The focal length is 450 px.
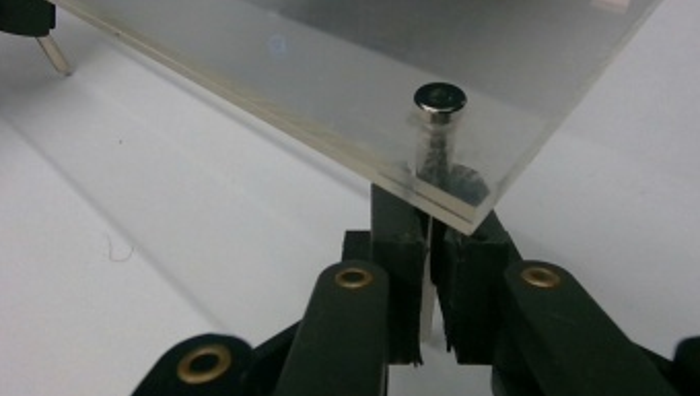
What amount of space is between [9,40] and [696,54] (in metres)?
0.338

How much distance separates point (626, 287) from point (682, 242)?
22 mm

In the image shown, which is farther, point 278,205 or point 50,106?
point 50,106

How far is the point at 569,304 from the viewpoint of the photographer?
0.206 feet

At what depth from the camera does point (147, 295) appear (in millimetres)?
146

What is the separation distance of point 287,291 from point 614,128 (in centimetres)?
11.9

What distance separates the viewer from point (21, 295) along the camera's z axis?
15.6 cm

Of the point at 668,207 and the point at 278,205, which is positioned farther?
the point at 278,205

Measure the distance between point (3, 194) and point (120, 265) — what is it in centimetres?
7.2

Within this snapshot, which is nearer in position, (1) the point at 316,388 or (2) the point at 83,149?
(1) the point at 316,388

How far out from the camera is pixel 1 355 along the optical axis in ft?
0.475

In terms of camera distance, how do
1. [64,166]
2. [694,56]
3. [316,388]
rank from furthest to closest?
[64,166]
[694,56]
[316,388]

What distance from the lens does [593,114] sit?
0.148 meters

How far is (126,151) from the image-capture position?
186 mm

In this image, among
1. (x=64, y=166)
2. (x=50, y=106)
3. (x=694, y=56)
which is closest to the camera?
(x=694, y=56)

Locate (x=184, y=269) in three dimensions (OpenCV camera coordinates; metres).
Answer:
(-0.053, 0.023, 0.148)

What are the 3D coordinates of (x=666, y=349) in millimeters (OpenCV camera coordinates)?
(76, 37, 103)

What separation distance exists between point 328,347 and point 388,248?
2.2cm

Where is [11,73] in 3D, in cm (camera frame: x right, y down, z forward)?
(-17.3, -6.4, 23.8)

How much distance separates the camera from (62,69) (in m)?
0.222

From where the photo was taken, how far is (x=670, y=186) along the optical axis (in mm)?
128

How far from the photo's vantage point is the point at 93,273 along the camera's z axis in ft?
0.509

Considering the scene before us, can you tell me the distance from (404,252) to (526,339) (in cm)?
2.3
